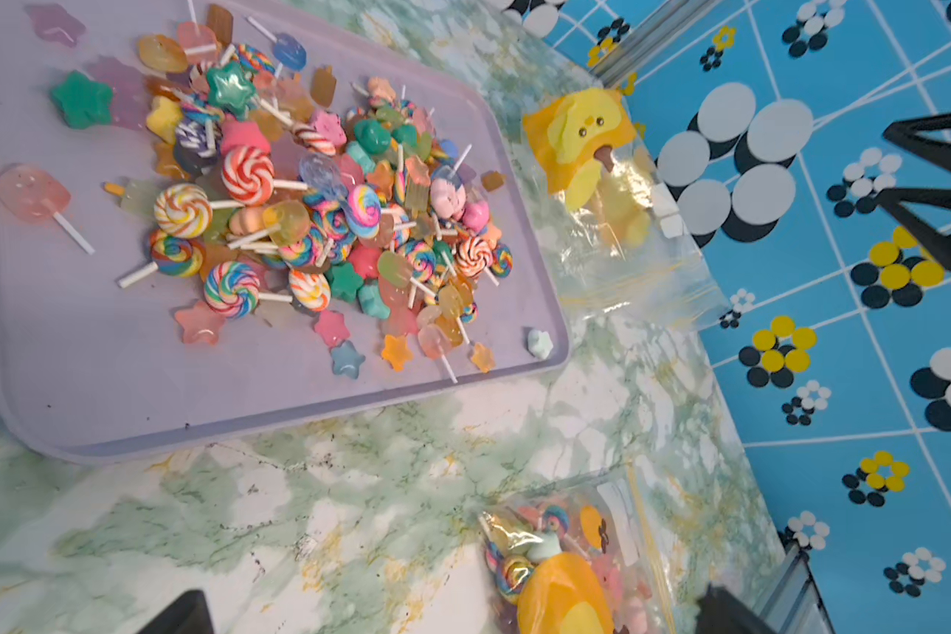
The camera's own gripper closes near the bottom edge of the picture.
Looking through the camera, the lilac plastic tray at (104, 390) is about 0.21 m away.
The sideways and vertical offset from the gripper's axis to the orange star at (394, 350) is 0.03 m to the left and 0.06 m down.
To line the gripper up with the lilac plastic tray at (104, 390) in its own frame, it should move 0.14 m to the left and 0.03 m down.
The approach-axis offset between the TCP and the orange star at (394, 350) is 0.22 m.
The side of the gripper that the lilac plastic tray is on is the left.
